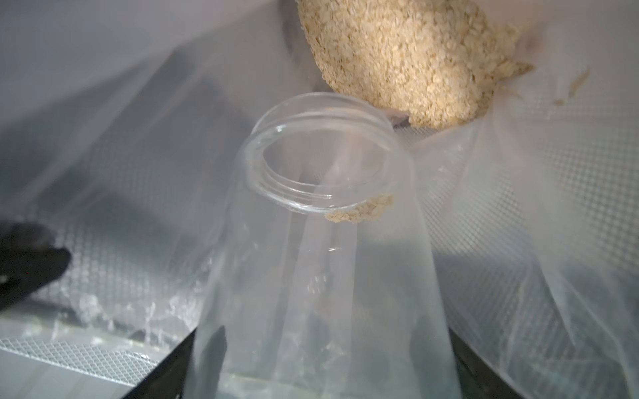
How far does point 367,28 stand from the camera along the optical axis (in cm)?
16.3

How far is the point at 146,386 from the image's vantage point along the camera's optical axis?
63mm

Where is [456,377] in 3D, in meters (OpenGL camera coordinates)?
(0.036, -0.043, -0.058)

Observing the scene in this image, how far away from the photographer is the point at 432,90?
6.61 inches

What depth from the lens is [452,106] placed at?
0.17m

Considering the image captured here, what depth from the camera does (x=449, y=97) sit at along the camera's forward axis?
16.4cm

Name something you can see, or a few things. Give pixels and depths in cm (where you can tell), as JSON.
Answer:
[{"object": "oatmeal", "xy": [408, 58], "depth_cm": 16.3}, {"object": "jar", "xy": [321, 242]}]

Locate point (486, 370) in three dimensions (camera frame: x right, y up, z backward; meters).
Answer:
(0.049, -0.047, -0.065)

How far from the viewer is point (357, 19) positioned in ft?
0.53

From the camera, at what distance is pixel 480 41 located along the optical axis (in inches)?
5.47

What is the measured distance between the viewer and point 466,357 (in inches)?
2.63
